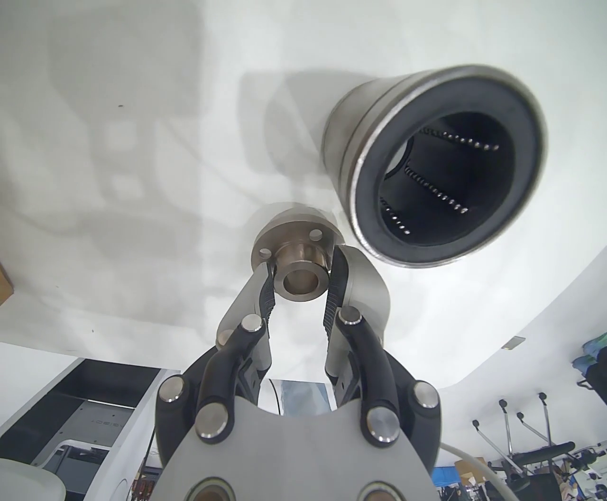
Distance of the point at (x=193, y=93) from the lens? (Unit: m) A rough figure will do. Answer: 0.10 m
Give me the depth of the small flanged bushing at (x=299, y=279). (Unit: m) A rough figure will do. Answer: 0.11 m
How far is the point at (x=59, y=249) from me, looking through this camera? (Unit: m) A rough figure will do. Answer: 0.15 m
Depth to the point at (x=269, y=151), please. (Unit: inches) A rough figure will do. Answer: 5 in
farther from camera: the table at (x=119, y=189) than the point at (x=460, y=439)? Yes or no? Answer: no
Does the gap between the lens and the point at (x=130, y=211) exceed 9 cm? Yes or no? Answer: yes
